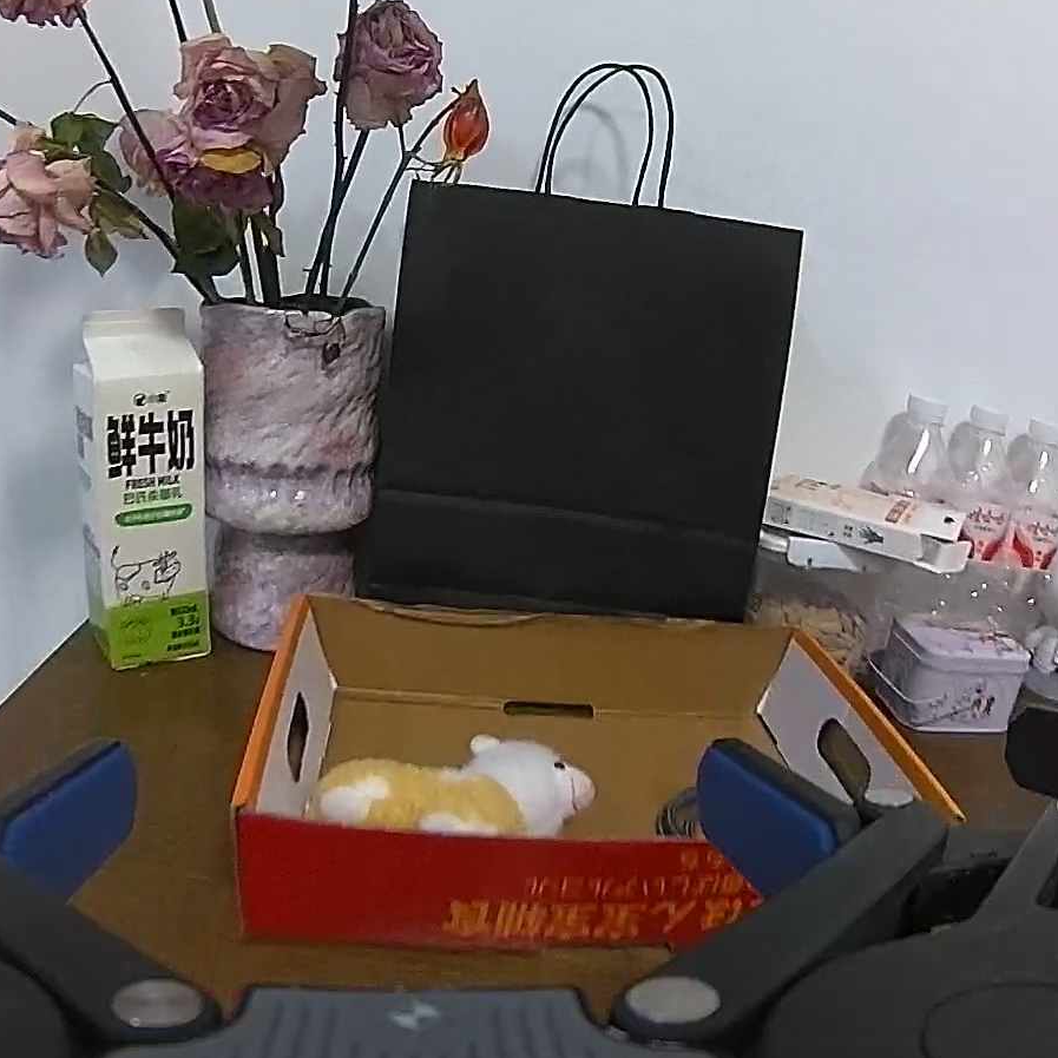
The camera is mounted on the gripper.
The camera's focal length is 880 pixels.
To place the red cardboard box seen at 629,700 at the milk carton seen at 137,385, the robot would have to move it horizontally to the left in the image.
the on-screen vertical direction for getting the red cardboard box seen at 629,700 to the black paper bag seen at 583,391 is up
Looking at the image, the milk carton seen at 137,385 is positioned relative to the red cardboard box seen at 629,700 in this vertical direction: up.
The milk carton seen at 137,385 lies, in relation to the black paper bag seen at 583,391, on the left side of it in the image.
